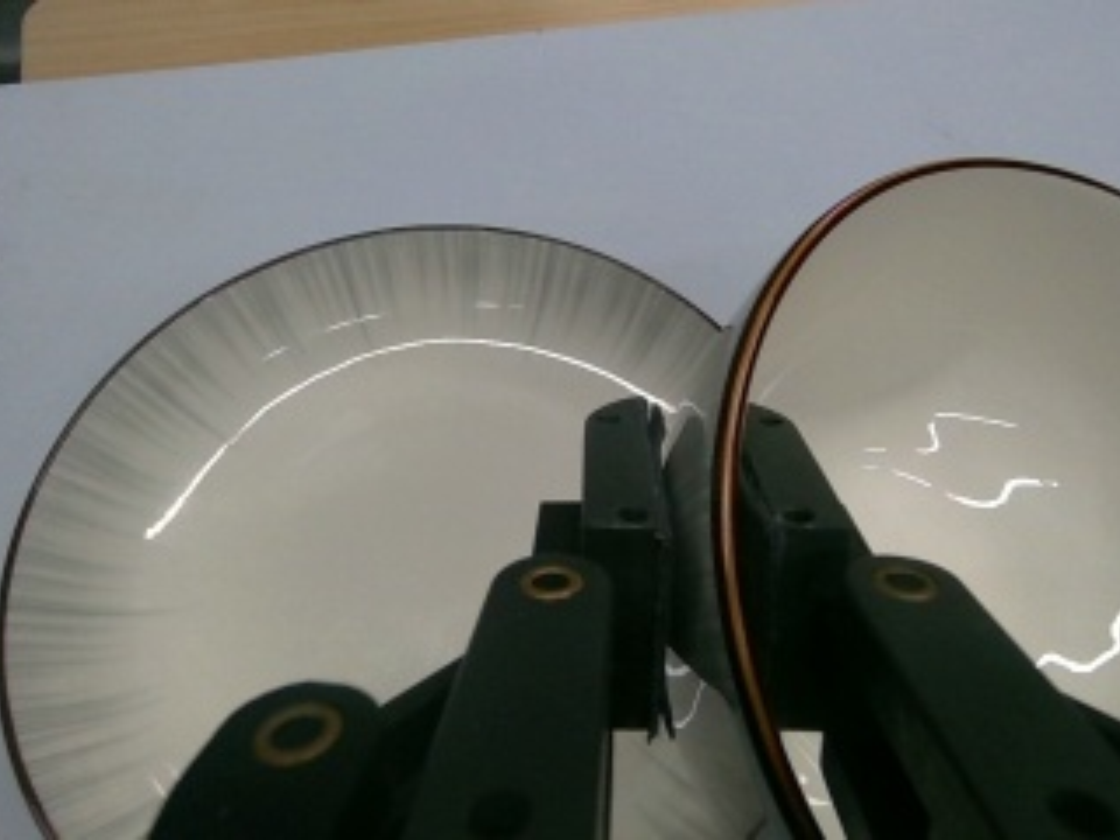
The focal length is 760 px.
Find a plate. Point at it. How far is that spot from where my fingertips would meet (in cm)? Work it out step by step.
Where the fingertips would meet: pixel (670, 470), depth: about 11.4 cm
Plate: pixel (320, 446), depth: about 20.4 cm
Ahead = object depth - fingertip depth = 20.4 - 11.4 = 9.0 cm
Right of the fingertips: about -8.6 cm
Down from the fingertips: about -0.1 cm
Total distance = sqrt(ahead^2 + right^2 + down^2) = sqrt(9.0^2 + (-8.6)^2 + (-0.1)^2) = 12.4 cm
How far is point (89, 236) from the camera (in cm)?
23.7
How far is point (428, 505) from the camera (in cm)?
20.2
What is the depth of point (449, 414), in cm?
21.4
